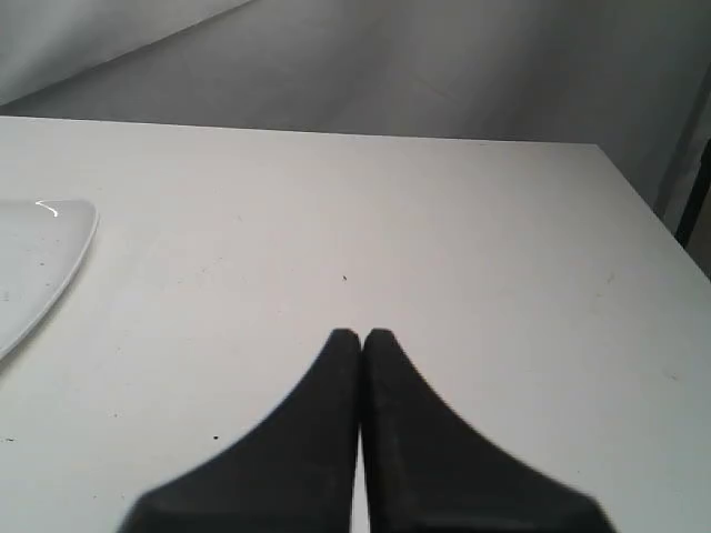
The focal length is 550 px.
Of the plate at column 39, row 250 and the spot at column 476, row 475, is the latter farther from the camera? (Y/N) -> N.
Distance of the spot at column 636, row 451 relative to the spot at column 344, row 295? Reply in plain English. -> It's about 20.6 centimetres.
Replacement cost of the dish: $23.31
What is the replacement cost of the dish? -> $23.31
Say how far the spot at column 564, row 50 is from the plate at column 39, row 250. Reply in plain English. -> That's roughly 73.2 centimetres.
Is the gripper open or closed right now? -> The gripper looks closed, with its two dark fingers together.
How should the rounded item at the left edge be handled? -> Grip its rim gently and keep it level.
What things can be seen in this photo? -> A white tabletop, part of a white plate, a grey backdrop and dark gripper fingers.
